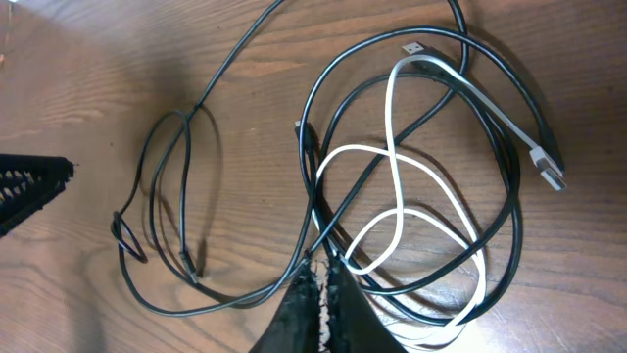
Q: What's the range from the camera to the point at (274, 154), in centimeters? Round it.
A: 28
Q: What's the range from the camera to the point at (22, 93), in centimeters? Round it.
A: 64
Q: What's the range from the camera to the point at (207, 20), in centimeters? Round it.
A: 36
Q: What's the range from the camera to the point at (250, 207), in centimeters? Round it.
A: 29
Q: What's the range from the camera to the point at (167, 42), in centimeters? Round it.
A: 40
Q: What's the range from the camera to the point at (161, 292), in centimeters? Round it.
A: 34
